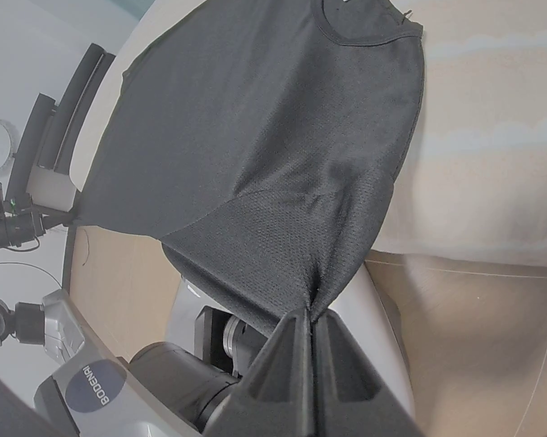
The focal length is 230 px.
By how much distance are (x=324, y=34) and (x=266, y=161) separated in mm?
128

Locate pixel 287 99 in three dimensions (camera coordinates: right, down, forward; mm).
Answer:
(10, -95, 173)

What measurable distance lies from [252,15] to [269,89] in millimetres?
154

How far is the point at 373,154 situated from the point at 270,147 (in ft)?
0.266

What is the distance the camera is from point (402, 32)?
12.9cm

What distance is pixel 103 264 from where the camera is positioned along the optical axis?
144.1 centimetres

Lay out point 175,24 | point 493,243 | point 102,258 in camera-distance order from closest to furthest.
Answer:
1. point 493,243
2. point 175,24
3. point 102,258

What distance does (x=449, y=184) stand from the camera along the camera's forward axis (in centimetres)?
11.1

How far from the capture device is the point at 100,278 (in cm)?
145.5

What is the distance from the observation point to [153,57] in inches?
16.01

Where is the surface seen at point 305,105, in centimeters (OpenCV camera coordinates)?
(2.4, -8.9, 16.9)

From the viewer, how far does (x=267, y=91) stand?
7.43 inches

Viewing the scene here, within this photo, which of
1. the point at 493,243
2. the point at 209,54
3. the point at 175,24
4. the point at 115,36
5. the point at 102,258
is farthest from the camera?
the point at 115,36

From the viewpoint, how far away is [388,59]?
5.28 inches

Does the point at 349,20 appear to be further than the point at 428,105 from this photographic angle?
Yes

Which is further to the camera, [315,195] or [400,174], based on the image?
[315,195]

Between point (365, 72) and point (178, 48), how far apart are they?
364mm

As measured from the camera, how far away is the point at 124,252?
125.4 centimetres

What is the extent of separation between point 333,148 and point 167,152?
0.220 m

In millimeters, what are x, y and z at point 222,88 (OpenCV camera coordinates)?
(-61, -144, 237)

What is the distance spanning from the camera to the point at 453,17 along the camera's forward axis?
10.7 centimetres

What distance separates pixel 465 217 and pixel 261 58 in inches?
9.08

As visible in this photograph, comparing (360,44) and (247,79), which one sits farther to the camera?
(247,79)
